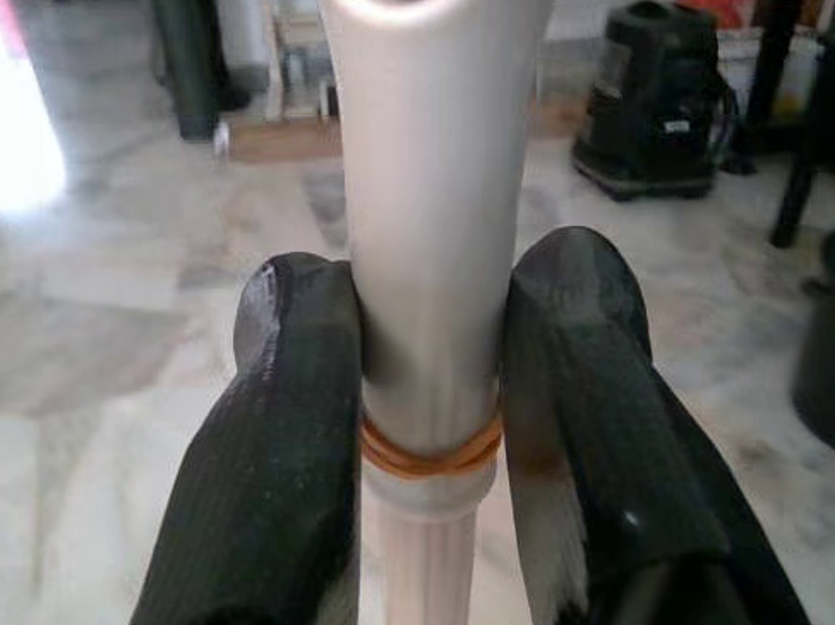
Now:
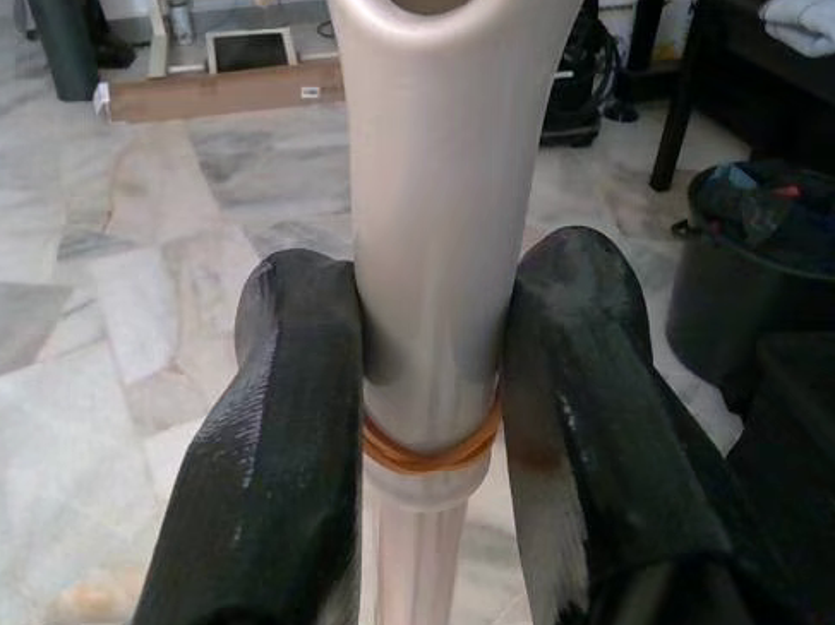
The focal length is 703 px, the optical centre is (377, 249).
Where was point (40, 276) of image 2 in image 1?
[161, 304]
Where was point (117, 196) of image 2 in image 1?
[232, 232]
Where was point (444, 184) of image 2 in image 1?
moved
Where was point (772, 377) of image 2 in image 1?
out of view
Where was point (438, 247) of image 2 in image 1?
moved
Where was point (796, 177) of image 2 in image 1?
out of view
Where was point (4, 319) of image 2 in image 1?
[128, 342]
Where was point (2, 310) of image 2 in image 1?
[127, 333]
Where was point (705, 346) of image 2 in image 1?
out of view
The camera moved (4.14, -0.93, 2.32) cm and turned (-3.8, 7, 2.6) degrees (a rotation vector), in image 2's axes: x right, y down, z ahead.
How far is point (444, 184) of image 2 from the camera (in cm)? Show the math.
In image 1: it moved, so can't triangulate
Estimated depth ≈ 8.1 cm
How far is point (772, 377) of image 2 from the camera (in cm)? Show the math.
In image 1: out of view, so can't triangulate
Estimated depth ≈ 81.3 cm
